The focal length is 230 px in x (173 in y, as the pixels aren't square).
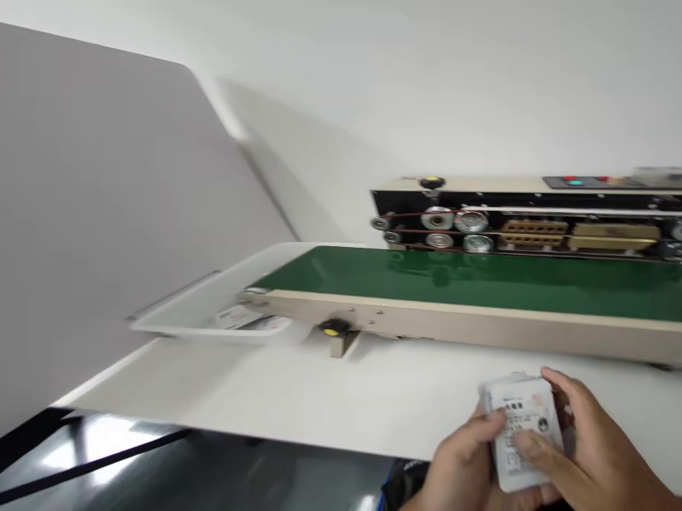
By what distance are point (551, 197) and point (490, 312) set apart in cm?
24.5

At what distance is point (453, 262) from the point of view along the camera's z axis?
1.222 ft

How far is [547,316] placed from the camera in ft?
0.55

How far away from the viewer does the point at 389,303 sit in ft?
0.89

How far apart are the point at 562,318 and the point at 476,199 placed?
261 millimetres

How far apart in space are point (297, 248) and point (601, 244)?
603 mm

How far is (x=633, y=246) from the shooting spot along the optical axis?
17.9 cm

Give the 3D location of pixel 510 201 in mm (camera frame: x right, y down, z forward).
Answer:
(238, -112, 279)

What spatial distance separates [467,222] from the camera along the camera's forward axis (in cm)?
29.9

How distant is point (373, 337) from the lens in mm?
388

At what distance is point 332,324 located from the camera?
33.7 centimetres

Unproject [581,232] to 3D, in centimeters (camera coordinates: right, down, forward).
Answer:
(31.6, -4.4, 21.3)

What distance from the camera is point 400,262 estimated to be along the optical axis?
0.42 m

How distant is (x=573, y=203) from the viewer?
0.740ft

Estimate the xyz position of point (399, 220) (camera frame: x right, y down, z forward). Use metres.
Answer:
(0.094, -0.085, 0.415)
